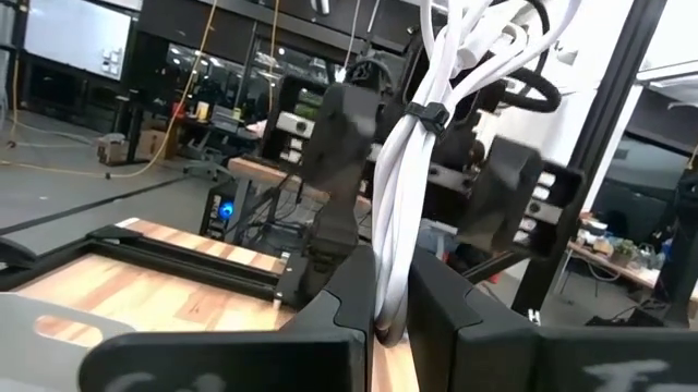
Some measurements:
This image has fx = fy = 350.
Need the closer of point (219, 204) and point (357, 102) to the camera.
Point (357, 102).
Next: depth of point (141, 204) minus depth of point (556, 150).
Depth difference is -2.8 ft.
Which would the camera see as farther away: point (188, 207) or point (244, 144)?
Point (244, 144) is the more distant one.
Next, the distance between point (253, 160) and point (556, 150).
They're about 11.1 ft apart.
